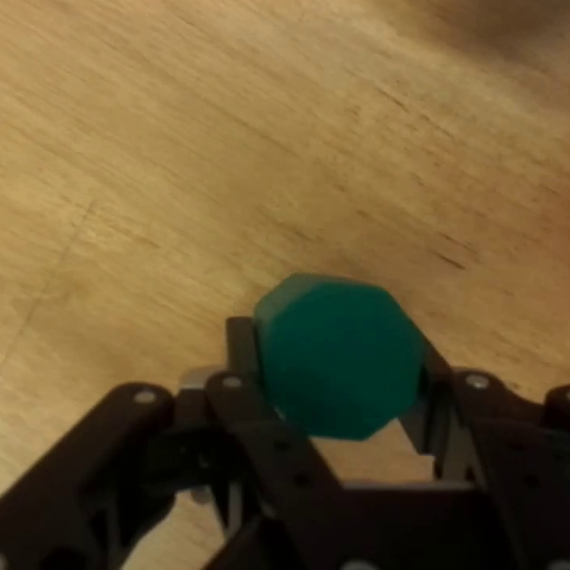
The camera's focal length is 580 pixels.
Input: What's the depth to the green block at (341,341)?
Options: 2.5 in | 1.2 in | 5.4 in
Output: 5.4 in
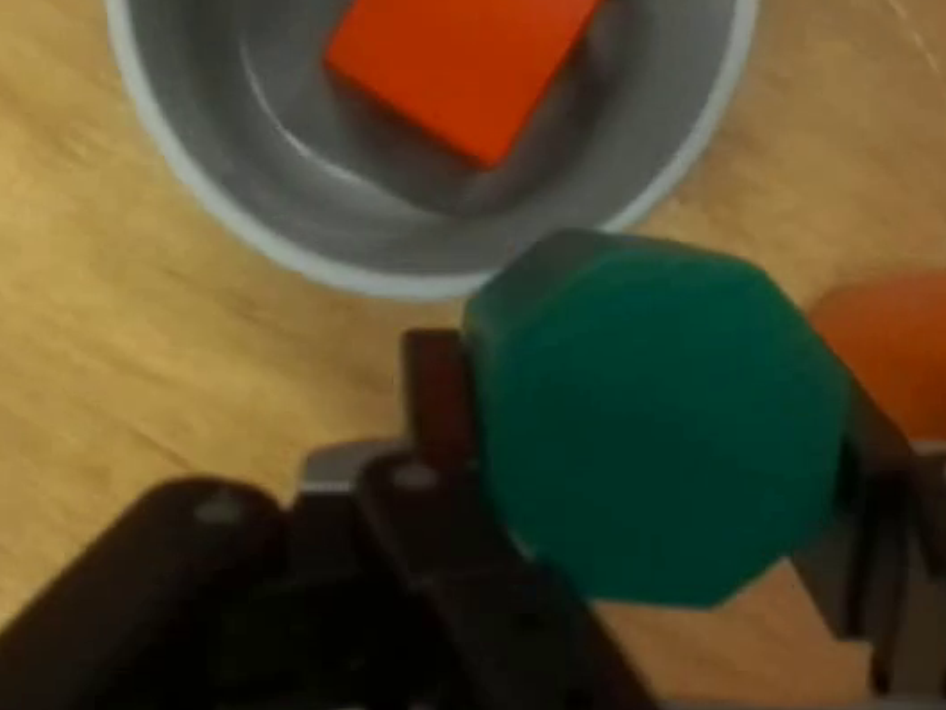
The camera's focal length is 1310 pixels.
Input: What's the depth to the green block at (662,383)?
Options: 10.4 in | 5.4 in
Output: 5.4 in
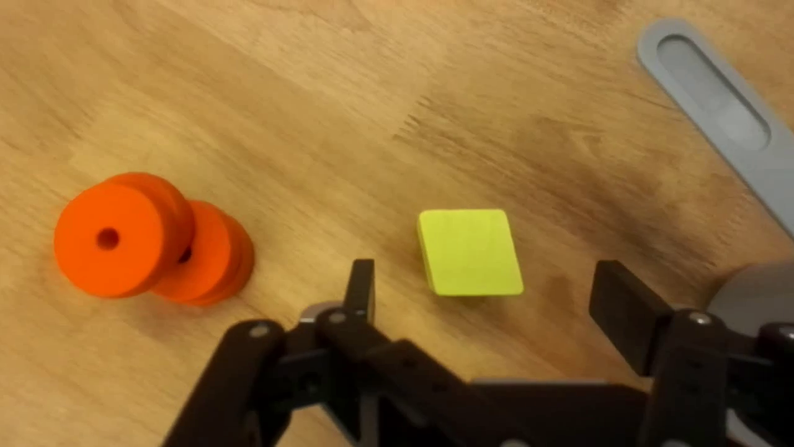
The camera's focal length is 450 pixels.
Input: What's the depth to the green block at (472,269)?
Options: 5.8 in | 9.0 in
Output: 5.8 in
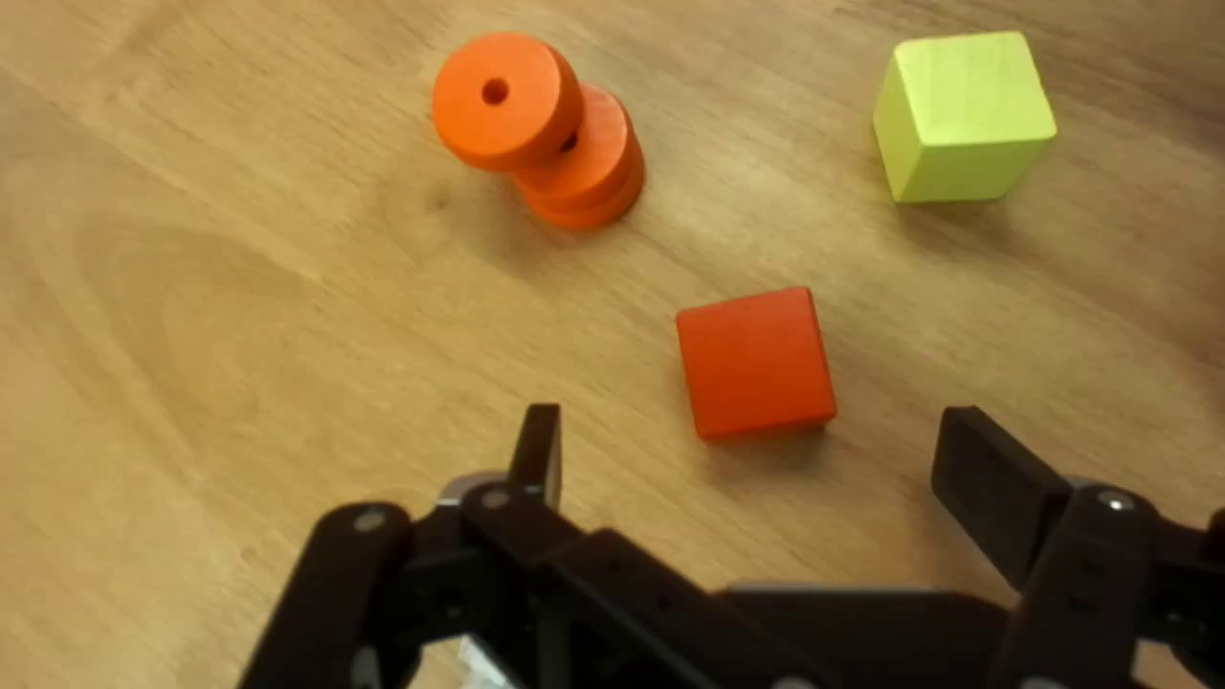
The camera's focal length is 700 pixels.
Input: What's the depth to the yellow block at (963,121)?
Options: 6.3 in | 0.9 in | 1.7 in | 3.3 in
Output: 6.3 in
